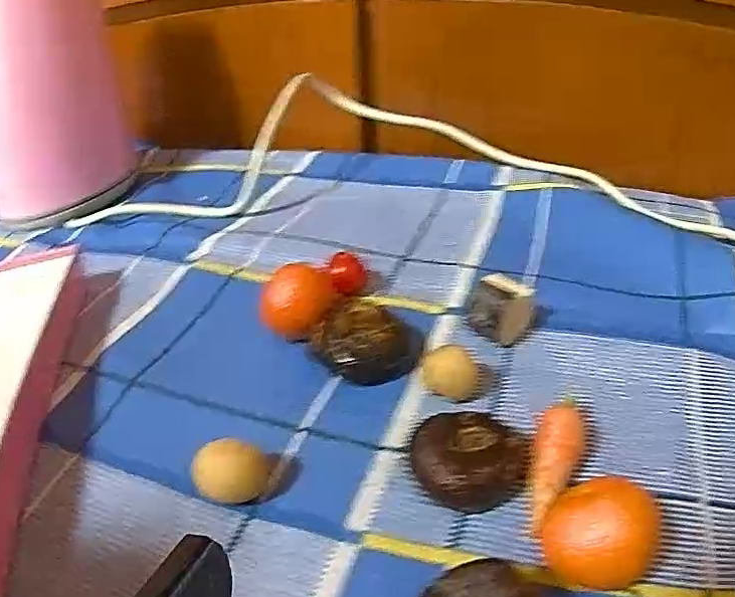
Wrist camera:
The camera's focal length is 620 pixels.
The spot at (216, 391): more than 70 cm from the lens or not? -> no
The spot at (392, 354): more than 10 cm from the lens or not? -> yes
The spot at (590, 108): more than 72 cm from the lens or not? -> no
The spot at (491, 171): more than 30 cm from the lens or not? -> yes
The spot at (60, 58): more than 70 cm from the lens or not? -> no
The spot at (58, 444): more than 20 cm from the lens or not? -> yes
